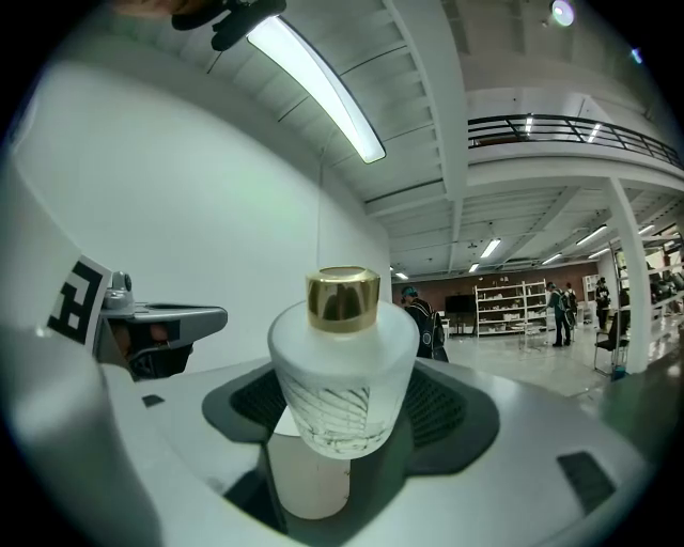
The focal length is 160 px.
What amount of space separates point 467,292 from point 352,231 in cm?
504.1

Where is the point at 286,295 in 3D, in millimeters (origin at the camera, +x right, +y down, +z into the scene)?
(-373, 126, 1002)

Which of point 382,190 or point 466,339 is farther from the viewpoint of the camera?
point 466,339

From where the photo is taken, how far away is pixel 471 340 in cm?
444.8

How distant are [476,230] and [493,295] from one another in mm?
3056

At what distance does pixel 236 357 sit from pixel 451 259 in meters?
5.07

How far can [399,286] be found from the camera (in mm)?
5132

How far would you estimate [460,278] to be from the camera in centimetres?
482.4

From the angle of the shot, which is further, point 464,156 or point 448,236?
point 448,236

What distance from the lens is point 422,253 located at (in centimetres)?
407.8

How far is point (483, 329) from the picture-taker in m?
4.62

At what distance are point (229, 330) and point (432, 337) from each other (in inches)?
82.26

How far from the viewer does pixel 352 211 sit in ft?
6.19

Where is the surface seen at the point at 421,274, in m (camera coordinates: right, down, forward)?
(2.486, -0.063, 4.928)

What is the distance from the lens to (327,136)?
3.949ft

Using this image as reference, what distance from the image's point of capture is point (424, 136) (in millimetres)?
1128
